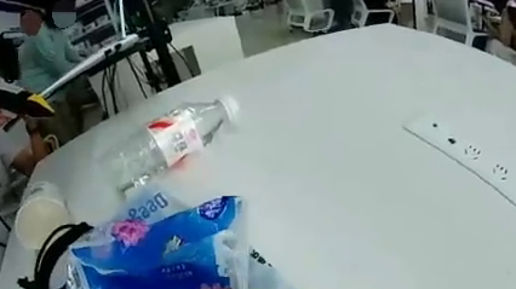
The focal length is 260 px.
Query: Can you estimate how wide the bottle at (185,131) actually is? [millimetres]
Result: 54 millimetres
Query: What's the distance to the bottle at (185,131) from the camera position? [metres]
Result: 0.280 metres
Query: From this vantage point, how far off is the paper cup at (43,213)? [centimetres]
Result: 23.1 centimetres
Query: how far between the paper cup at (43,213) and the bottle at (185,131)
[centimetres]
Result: 19.5 centimetres
